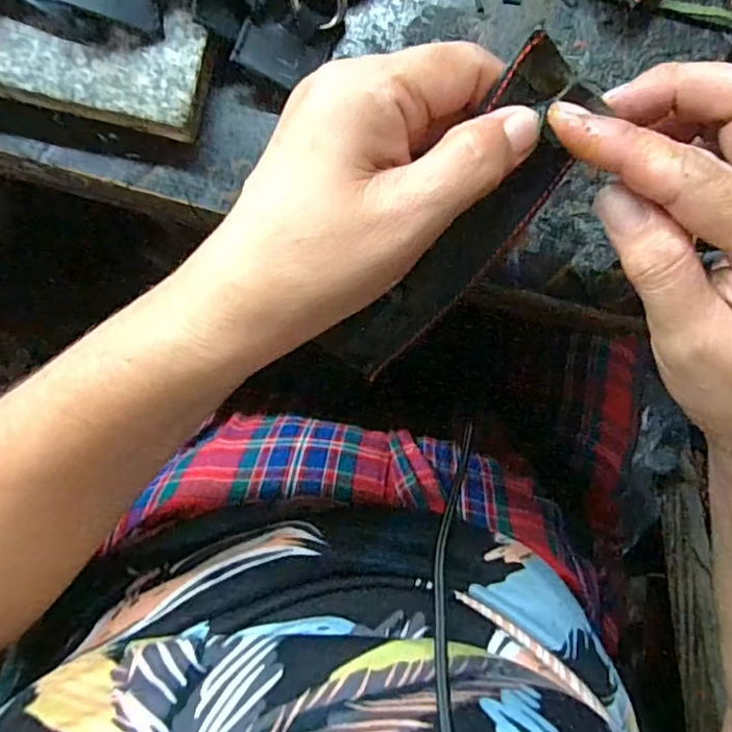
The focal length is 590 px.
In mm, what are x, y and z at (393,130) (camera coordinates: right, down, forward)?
(8, -67, 160)

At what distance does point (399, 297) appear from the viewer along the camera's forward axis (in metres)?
0.43

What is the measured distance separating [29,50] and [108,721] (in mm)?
231

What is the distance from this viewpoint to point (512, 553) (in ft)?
0.99

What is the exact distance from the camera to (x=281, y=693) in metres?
0.23

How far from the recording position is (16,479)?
214 millimetres

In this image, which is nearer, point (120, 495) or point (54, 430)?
point (54, 430)

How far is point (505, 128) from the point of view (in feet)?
0.54

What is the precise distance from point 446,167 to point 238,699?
190 millimetres

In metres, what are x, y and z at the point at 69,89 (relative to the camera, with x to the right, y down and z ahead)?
(-0.108, -0.103, 0.219)

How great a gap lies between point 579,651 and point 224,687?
6.64 inches

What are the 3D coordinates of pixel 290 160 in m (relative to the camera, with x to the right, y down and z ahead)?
(-0.020, -0.058, 0.161)

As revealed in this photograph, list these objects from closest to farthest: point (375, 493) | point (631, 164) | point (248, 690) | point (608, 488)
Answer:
point (631, 164), point (248, 690), point (375, 493), point (608, 488)

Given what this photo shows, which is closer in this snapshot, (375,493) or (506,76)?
(506,76)

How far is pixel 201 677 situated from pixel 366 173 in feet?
0.59

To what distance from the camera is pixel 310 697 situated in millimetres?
232

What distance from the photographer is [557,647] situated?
0.29 metres

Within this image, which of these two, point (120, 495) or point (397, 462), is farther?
point (397, 462)

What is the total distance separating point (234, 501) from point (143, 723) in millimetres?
127

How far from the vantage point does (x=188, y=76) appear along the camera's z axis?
220 mm

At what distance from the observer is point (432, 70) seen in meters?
0.16

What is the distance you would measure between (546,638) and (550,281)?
16.9 centimetres

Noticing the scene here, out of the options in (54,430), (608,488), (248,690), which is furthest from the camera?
(608,488)
